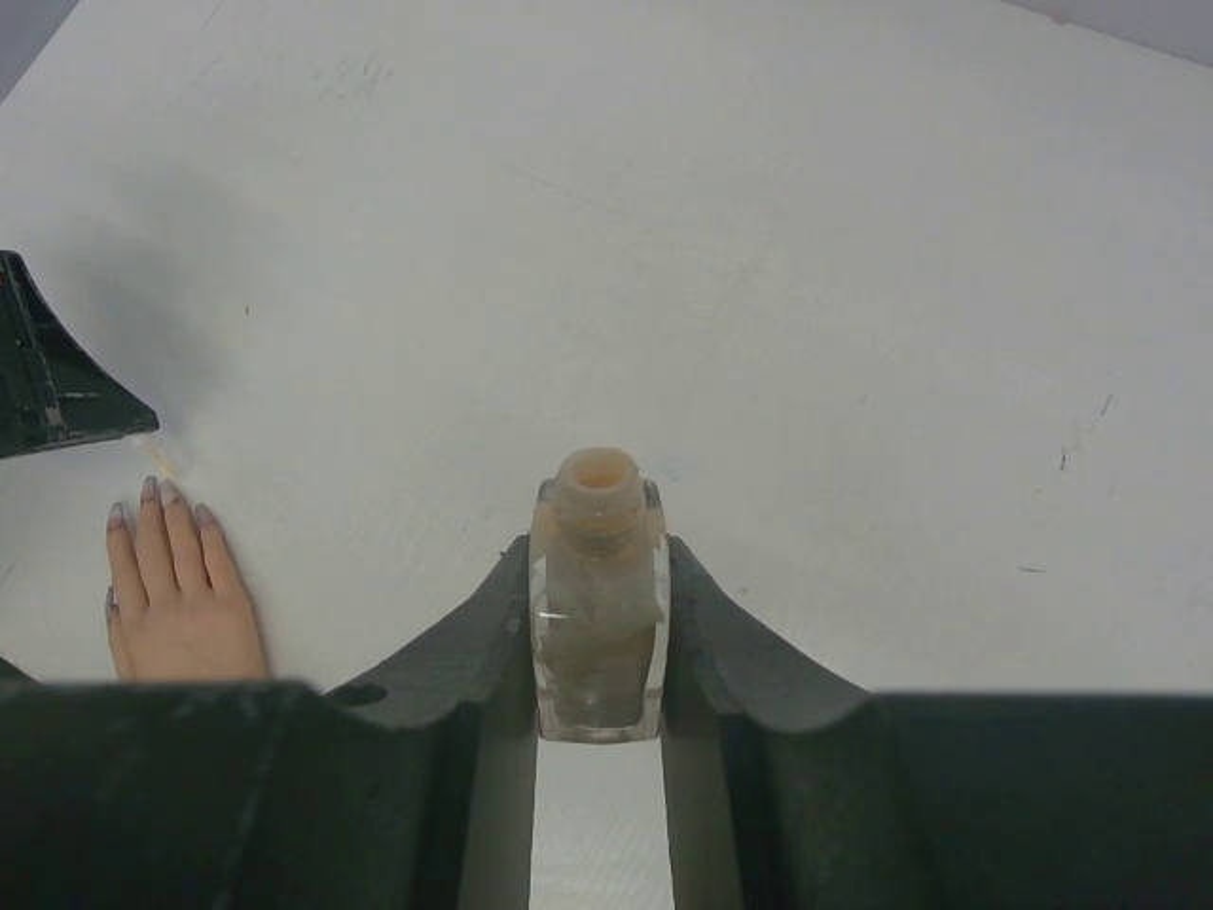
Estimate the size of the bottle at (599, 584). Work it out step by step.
Real size ~ 4.5 cm
Edge pixels: (599, 448), (599, 742)
Apparent size = 742 - 448 = 294 px
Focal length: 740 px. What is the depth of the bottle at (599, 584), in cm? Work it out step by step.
Distance = focal length * real size / apparent size = 740 * 4.5 / 294 = 11.3 cm
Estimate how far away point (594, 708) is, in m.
0.110
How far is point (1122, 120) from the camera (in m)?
0.469
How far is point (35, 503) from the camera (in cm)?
49.1
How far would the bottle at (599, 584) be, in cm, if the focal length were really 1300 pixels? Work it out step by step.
Distance = focal length * real size / apparent size = 1300 * 4.5 / 294 = 19.9 cm
